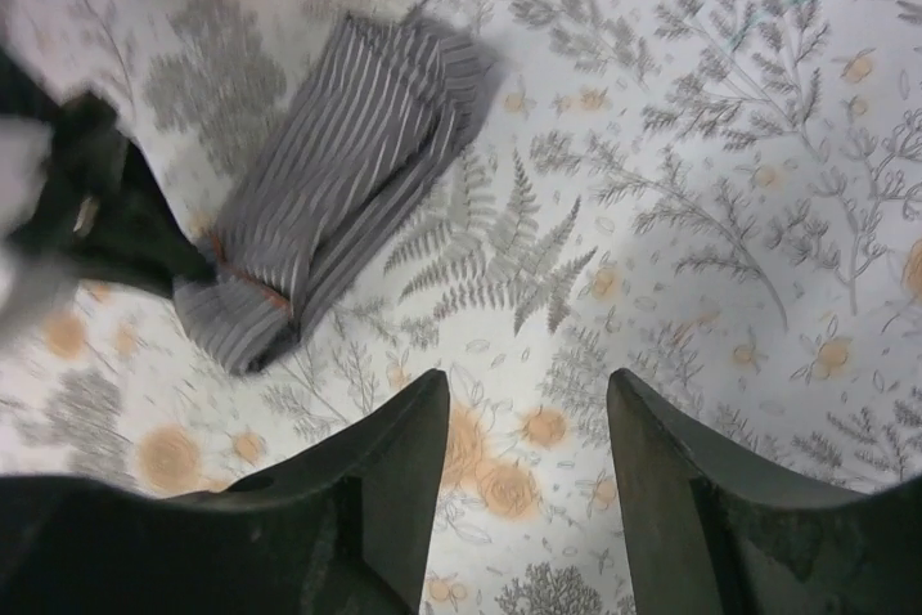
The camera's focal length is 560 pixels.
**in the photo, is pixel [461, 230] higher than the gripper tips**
Yes

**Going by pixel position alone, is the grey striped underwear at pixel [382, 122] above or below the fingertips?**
Above

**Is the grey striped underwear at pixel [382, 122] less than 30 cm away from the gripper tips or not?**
Yes

